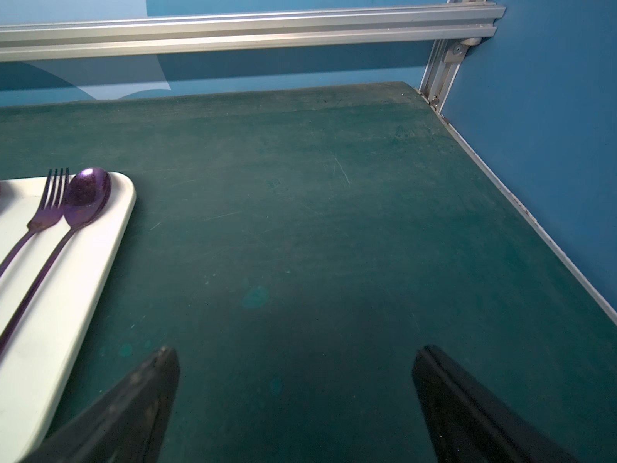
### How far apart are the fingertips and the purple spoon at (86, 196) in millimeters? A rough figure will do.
Around 257 millimeters, I'd say.

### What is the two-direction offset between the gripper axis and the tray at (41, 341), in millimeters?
It's 166 millimeters to the left and 54 millimeters down in the gripper's frame.

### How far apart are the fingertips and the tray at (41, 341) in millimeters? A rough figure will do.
Around 184 millimeters, I'd say.

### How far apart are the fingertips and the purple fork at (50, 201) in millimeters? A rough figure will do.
Around 283 millimeters, I'd say.

